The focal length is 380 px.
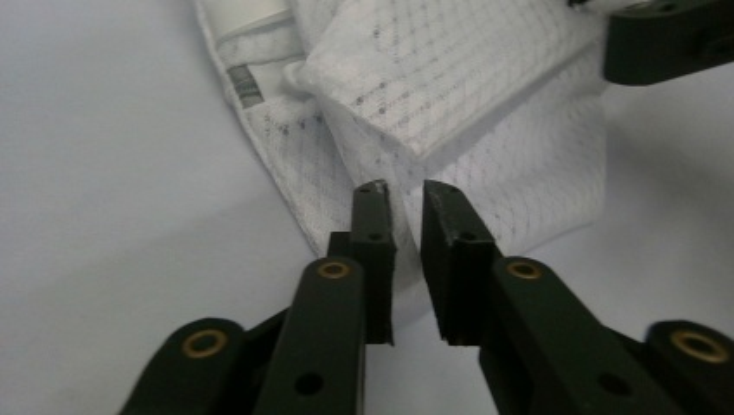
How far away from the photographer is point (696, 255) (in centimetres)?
17.6

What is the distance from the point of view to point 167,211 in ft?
0.349

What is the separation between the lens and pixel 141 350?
9.4cm

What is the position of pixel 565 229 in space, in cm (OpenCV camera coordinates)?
(8.0, 0.9, 15.2)

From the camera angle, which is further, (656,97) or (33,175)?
(656,97)

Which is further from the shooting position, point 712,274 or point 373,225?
point 712,274

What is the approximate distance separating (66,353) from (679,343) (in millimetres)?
124

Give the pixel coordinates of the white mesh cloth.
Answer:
(485, 113)

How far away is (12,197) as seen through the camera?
0.096 m

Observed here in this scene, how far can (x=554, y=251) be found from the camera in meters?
0.146

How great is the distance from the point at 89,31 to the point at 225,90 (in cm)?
4.3

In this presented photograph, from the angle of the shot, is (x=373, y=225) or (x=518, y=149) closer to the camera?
(x=373, y=225)

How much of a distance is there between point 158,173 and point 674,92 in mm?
269

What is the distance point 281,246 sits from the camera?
0.114m

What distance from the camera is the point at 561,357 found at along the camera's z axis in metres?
0.050

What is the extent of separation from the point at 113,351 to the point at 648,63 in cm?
15.6

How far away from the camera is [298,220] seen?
0.361ft

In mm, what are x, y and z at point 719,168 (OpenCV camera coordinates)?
(195, -22, 206)
